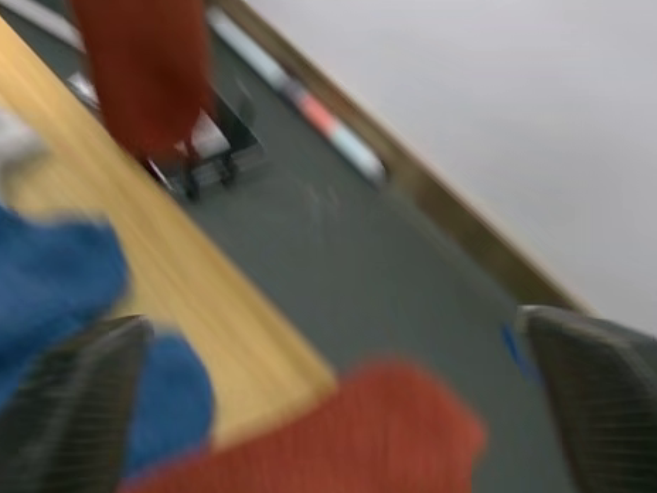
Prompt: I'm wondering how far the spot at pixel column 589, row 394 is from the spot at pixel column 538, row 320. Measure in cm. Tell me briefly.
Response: ~2.0 centimetres

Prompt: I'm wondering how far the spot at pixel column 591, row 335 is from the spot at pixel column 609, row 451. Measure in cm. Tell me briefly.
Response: ~1.7 centimetres

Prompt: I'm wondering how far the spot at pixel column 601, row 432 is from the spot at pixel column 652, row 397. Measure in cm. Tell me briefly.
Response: ~1.3 centimetres

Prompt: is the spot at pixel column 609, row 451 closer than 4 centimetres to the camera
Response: no

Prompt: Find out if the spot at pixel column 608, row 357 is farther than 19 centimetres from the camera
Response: no

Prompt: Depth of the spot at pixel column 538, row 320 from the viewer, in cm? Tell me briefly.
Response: The spot at pixel column 538, row 320 sits about 10.2 centimetres away.

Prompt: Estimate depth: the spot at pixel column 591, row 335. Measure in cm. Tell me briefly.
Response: About 8.5 centimetres.

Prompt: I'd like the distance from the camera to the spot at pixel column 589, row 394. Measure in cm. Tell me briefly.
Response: Looks like 8.4 centimetres.

